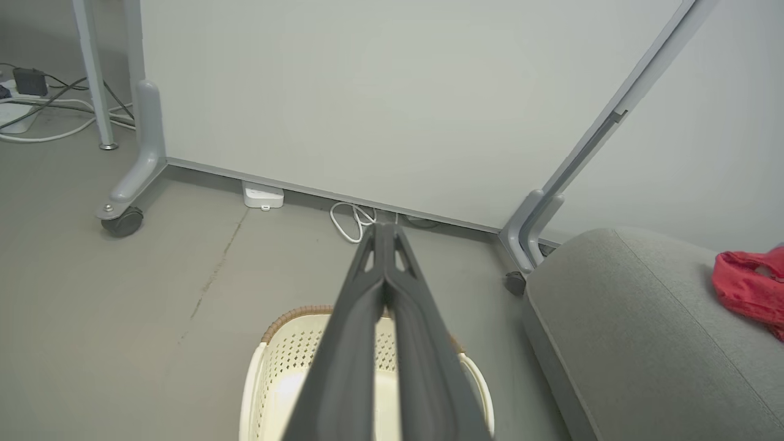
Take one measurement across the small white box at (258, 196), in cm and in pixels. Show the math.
Actual size ≈ 9.7 cm
Edges: (243, 193), (283, 202)
Size in pixels = √((283 - 243)² + (202 - 193)²) = 41 px
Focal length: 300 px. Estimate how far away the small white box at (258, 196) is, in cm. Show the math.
Depth = focal length · actual size / size in pixels = 300 · 9.7 / 41 = 71.0 cm
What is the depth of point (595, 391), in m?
0.47
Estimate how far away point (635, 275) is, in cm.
48.3
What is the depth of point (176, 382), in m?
0.43
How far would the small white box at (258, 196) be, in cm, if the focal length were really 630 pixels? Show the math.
Depth = focal length · actual size / size in pixels = 630 · 9.7 / 41 = 149.0 cm
